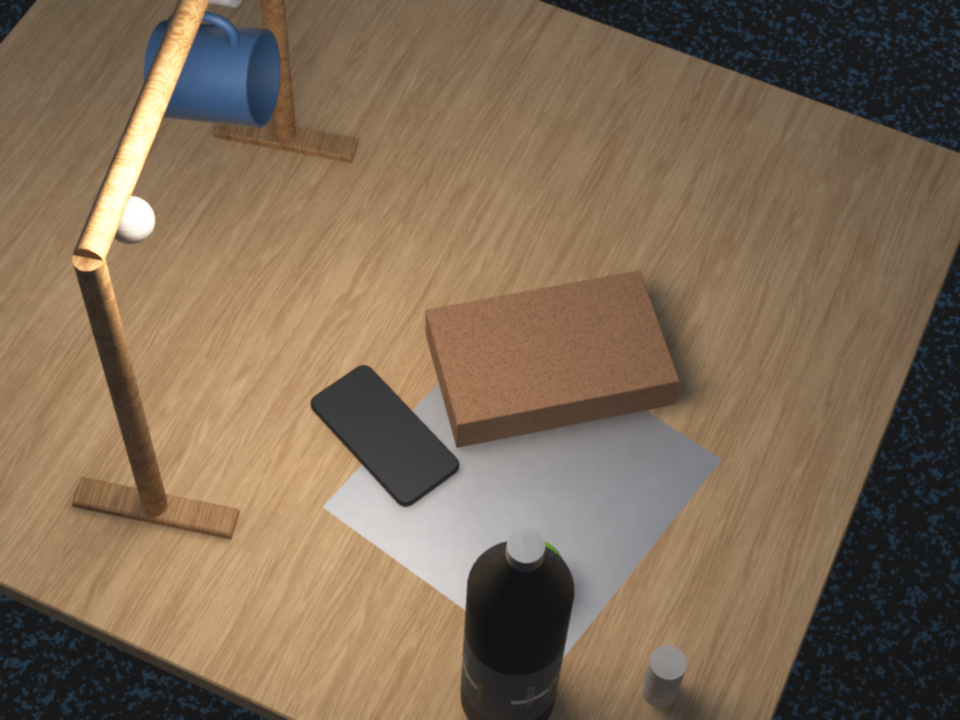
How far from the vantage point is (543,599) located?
54.21 inches

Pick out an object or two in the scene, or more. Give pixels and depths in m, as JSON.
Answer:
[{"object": "ball", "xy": [135, 222], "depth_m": 1.412}, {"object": "phone", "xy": [385, 435], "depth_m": 1.744}]

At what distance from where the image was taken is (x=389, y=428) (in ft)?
5.738

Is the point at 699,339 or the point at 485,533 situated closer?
the point at 485,533

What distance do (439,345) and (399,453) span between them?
0.117m

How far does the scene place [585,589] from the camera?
5.479 ft

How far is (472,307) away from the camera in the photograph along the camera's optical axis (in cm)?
178.3

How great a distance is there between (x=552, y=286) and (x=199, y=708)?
2.831 feet

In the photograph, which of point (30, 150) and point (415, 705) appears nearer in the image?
point (415, 705)

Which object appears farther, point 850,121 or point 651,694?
point 850,121

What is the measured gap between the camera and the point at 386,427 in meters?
1.749

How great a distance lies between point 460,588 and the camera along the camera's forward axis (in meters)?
1.666

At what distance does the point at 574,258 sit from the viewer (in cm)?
187.9

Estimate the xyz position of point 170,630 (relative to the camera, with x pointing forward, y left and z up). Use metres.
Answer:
(1.634, 0.291, -0.254)

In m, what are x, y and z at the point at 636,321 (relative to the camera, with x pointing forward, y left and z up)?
(1.781, -0.160, 0.039)

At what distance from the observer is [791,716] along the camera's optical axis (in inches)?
91.60

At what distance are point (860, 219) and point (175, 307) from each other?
753 millimetres

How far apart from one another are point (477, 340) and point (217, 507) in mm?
309
